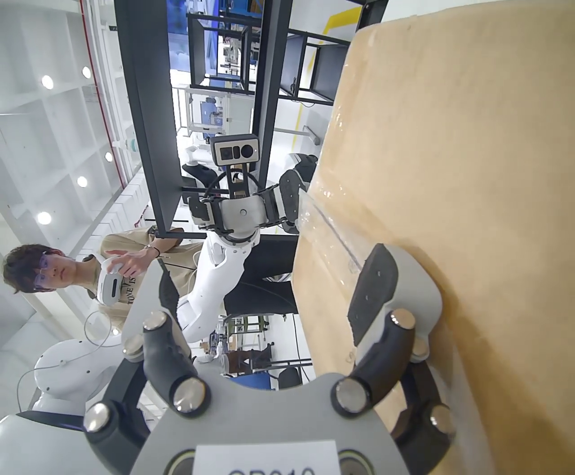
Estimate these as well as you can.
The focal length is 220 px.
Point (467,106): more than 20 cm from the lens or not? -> No
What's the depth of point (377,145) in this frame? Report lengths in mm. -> 107 mm
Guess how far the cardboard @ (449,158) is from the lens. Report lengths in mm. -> 71 mm
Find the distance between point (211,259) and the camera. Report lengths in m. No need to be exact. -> 0.43 m
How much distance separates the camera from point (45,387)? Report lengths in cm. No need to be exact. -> 36 cm
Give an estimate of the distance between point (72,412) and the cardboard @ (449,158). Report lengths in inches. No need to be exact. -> 25 in
